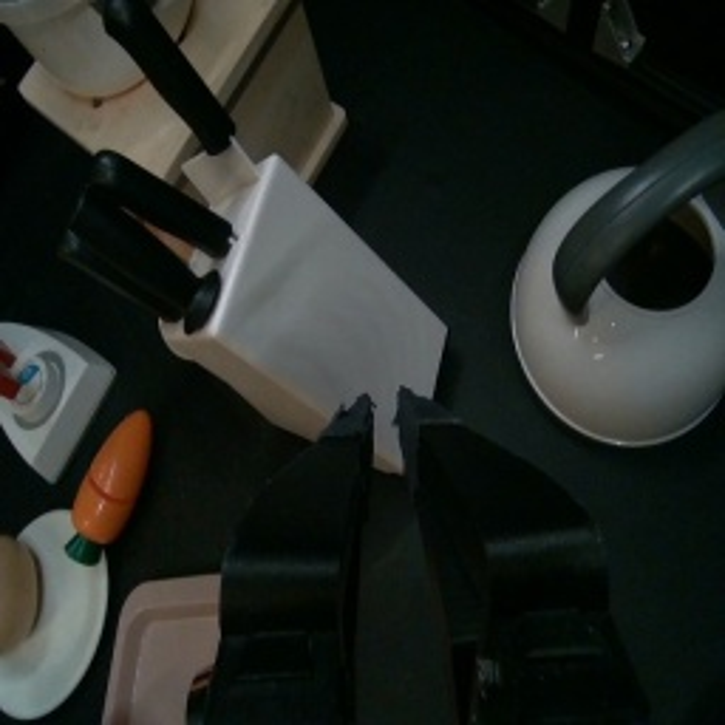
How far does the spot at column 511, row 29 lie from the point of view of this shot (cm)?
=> 36.1 centimeters.
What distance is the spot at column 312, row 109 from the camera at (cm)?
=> 34.5 centimeters.
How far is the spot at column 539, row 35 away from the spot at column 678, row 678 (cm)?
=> 33.8 centimeters.
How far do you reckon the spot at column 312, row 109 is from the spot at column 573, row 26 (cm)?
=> 20.1 centimeters.
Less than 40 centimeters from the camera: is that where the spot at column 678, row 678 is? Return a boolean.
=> True
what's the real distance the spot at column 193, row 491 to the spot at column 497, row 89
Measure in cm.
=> 33.0 centimeters.
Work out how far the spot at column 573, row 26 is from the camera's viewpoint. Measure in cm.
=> 32.9 centimeters.
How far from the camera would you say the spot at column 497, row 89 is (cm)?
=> 35.2 centimeters.
